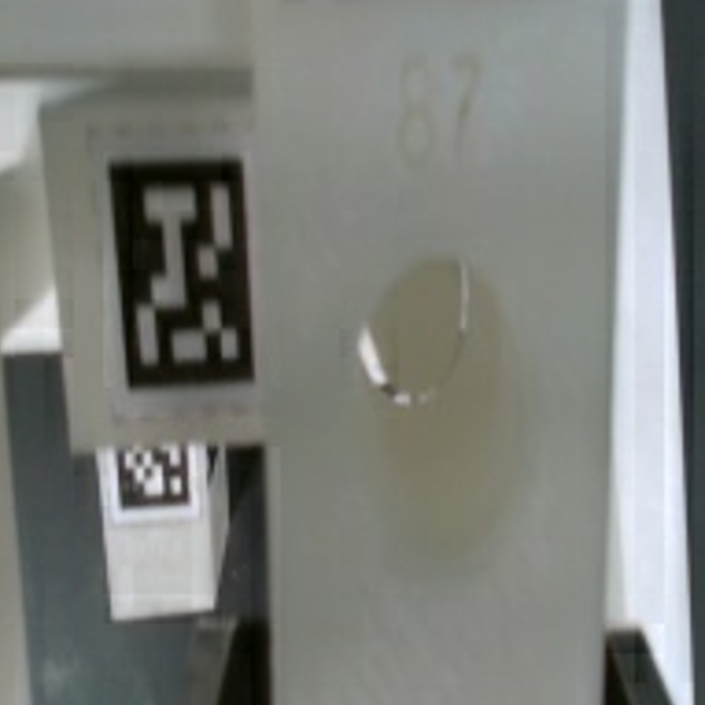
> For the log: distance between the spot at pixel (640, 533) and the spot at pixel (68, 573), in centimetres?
19.3
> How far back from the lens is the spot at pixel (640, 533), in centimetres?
17.8
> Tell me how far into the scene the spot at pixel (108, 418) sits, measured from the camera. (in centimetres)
9.7
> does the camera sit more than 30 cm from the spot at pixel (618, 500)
no
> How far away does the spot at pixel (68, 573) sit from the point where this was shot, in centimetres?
21.2
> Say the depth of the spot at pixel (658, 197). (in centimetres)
15.9
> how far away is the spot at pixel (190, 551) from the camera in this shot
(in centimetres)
17.7
